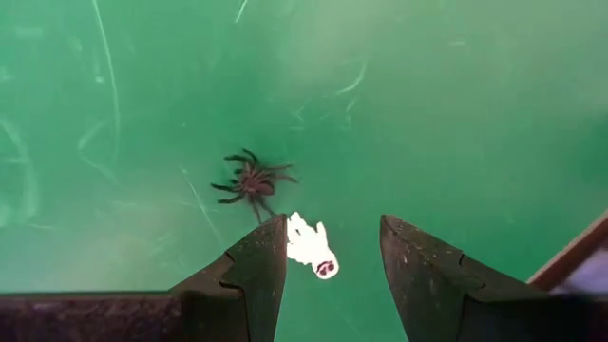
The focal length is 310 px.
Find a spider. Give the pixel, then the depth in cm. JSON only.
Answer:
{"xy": [253, 182], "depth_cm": 13.5}

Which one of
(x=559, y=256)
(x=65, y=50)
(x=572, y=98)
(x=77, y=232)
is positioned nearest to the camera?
(x=65, y=50)

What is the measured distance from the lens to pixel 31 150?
0.378ft

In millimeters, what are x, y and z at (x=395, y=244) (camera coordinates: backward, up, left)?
(-90, -21, -26)

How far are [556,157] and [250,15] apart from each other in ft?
0.56

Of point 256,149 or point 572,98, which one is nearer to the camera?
point 256,149

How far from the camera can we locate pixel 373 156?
14.4cm

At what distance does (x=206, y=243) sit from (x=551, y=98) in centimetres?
18.3

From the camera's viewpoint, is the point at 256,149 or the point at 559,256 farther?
the point at 559,256

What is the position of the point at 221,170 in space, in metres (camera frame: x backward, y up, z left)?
(-0.132, 0.001, 0.036)

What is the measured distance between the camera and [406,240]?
8.3cm

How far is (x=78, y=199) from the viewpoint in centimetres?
12.4

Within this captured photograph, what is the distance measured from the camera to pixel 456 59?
5.38 inches

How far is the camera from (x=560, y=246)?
0.19 meters

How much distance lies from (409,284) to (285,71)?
9.0 centimetres

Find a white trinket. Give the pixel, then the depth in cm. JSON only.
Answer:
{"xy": [311, 244], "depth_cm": 14.5}

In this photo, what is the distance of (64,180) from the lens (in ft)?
0.40

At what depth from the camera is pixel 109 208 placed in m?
0.13

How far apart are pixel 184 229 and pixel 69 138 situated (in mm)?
57
